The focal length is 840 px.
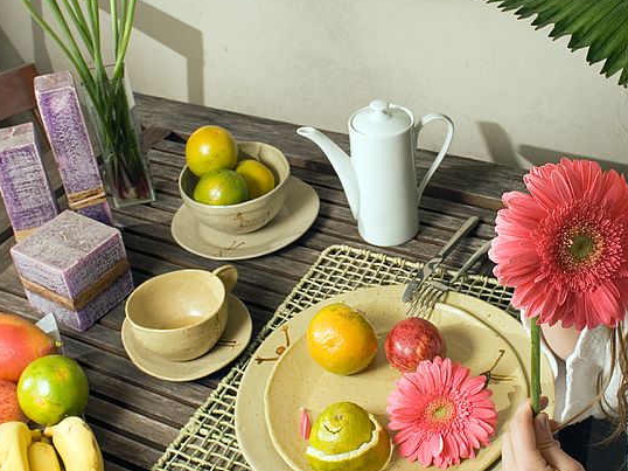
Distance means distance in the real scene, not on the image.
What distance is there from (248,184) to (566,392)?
562 millimetres

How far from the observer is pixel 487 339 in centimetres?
102

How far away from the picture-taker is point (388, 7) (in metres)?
1.68

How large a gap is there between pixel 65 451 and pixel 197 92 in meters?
1.26

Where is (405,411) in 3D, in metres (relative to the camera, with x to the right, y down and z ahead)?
(0.10, 0.19, 0.91)

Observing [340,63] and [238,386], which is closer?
[238,386]

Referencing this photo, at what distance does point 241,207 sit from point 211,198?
50 mm

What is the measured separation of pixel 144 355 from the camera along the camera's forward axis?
107 cm

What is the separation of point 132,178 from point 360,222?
0.38 meters

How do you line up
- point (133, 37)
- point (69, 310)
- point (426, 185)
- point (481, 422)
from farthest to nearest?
1. point (133, 37)
2. point (426, 185)
3. point (69, 310)
4. point (481, 422)

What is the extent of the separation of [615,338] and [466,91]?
828 millimetres

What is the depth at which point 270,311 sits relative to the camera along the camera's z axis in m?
1.14

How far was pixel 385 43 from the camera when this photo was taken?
1.73m

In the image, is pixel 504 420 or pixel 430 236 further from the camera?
pixel 430 236

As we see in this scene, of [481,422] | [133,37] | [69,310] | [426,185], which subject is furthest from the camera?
[133,37]

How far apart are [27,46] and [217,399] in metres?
1.59

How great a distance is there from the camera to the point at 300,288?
1.17 metres

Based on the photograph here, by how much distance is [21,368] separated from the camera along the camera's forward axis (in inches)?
40.6

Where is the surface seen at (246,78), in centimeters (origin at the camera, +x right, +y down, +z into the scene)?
(-15, -36, 195)

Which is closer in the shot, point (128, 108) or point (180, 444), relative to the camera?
point (180, 444)

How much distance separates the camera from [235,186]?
4.07ft

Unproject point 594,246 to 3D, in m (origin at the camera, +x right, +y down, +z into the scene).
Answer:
(0.21, 0.01, 0.63)

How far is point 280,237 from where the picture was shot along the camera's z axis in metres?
1.26
